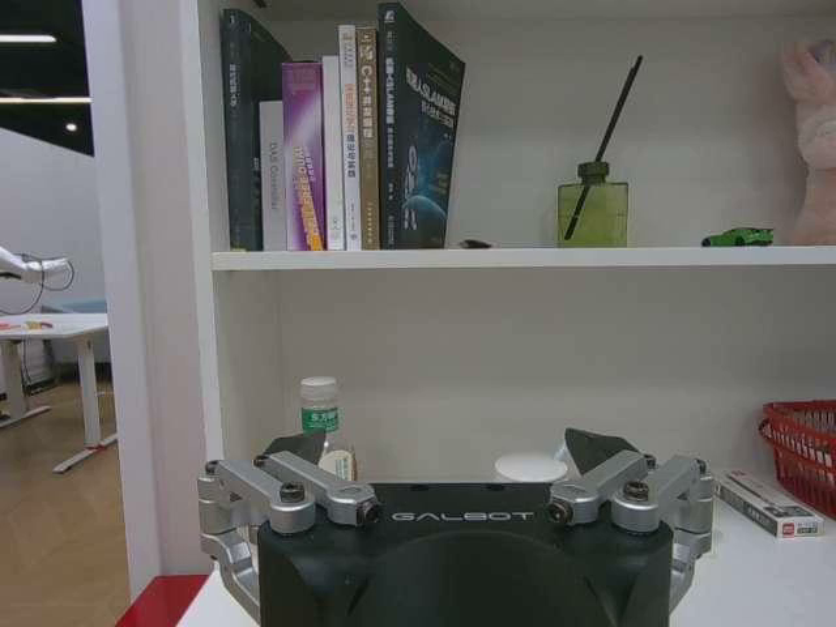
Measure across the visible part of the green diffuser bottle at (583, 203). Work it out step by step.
True span ≈ 8.9 cm
Opposite edges: (558, 203), (627, 205)
Apparent span = sqrt((627 - 558)^2 + (205 - 203)^2) = 69 px
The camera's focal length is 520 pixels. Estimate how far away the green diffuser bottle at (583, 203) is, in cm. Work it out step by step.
Distance from the camera = focal length * true span / apparent span = 520 * 8.9 / 69 = 67.1 cm
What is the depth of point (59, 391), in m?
4.336
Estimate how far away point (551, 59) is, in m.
0.721
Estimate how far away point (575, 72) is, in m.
0.725
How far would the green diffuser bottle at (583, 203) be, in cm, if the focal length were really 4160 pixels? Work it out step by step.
Distance from the camera = focal length * true span / apparent span = 4160 * 8.9 / 69 = 536.6 cm
